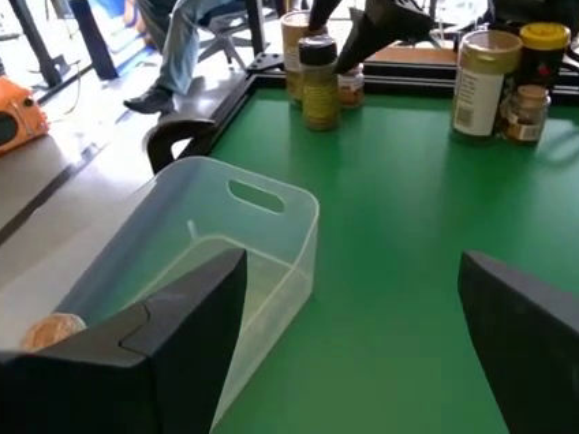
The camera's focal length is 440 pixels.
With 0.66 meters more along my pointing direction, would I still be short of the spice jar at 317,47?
Nope
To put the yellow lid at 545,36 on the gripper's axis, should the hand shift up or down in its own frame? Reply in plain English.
In the end effector's frame, pointing straight at the yellow lid at 545,36 requires the gripper to move up.
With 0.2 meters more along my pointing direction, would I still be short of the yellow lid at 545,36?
Yep
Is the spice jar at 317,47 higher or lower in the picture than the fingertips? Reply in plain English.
In the picture, the spice jar at 317,47 appears higher than the fingertips.
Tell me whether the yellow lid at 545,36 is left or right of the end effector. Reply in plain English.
The side of the gripper that the yellow lid at 545,36 is on is the right.
